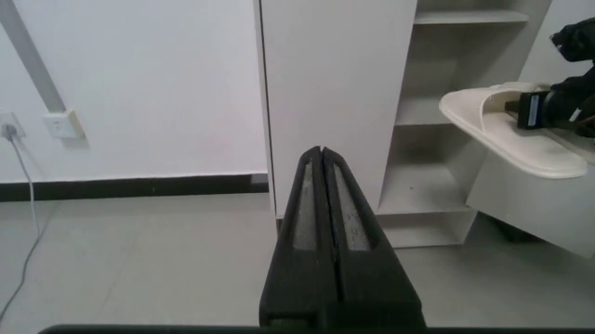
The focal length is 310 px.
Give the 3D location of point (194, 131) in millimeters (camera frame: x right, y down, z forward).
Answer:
(-237, -93, 719)

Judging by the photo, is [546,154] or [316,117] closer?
[546,154]

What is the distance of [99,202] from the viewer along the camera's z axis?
2.598ft

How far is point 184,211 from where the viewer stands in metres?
0.767

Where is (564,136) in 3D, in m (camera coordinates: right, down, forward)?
(0.262, -0.033, 0.289)

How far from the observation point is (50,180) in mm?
773

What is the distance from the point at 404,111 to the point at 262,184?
402mm

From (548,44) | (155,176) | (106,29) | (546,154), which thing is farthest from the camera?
(155,176)

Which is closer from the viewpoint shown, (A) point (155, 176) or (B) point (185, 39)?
(B) point (185, 39)

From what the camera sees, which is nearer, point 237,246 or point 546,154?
point 546,154

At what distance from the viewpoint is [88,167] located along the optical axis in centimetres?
75.9

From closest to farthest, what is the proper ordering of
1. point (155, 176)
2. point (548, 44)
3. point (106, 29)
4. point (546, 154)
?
point (546, 154) → point (548, 44) → point (106, 29) → point (155, 176)

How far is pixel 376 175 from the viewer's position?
0.549 m

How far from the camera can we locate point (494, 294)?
1.987 feet

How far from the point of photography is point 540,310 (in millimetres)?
581

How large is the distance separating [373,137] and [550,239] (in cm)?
37.1

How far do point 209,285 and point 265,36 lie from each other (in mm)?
482

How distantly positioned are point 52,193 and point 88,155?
16.7 cm

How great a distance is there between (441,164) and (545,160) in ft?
1.435

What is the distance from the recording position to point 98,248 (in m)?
0.687

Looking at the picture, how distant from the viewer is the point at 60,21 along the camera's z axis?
58.5 cm

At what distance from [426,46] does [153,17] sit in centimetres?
55.3

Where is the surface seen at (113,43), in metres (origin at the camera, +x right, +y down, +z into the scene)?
(-0.365, -0.258, 0.609)
